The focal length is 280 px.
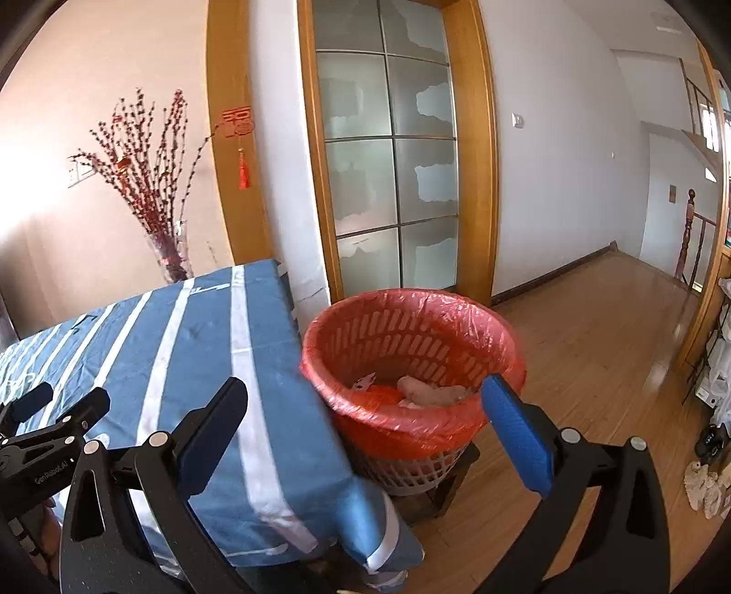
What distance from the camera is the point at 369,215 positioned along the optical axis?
4.905 feet

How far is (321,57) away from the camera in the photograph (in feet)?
3.300

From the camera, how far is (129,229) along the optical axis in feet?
2.550

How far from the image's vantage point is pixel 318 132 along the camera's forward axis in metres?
0.928

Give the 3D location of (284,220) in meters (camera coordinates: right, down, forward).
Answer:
(-0.311, -0.300, 1.040)

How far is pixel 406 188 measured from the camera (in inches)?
59.52

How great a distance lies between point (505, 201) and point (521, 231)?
0.961ft

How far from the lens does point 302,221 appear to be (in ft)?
3.517

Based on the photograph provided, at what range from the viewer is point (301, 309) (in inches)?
48.24

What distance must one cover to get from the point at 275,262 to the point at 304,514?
0.563m

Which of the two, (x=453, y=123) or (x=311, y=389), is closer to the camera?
(x=311, y=389)

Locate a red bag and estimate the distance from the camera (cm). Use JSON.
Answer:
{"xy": [411, 304], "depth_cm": 47.6}

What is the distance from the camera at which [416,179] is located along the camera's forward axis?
4.961ft

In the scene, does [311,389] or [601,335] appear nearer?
[311,389]

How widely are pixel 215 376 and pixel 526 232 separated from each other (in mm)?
1935

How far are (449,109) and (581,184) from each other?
1.436 meters

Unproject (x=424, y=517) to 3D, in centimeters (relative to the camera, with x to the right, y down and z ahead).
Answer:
(18.8, 69.3, 67.2)

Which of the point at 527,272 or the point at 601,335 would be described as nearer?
the point at 601,335
